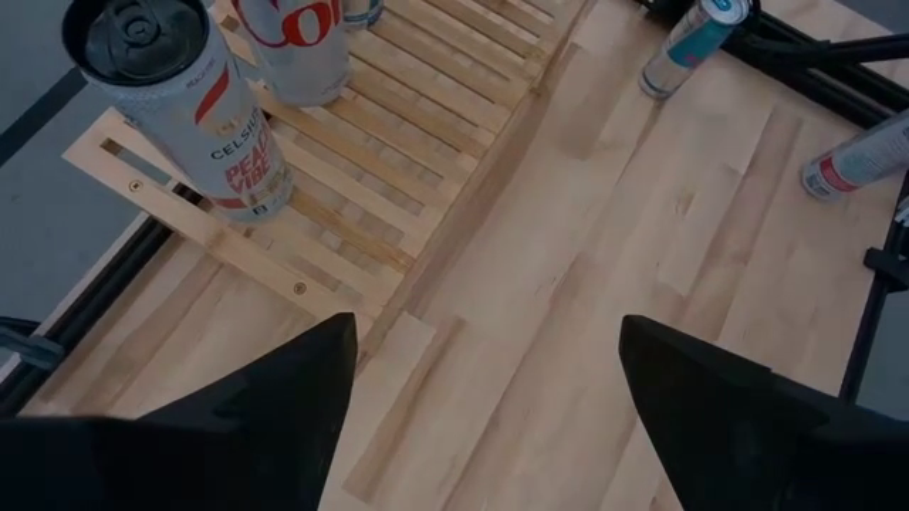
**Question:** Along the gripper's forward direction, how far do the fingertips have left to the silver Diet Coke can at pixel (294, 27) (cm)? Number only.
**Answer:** 20.4

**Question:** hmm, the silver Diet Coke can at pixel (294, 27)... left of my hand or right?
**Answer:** left

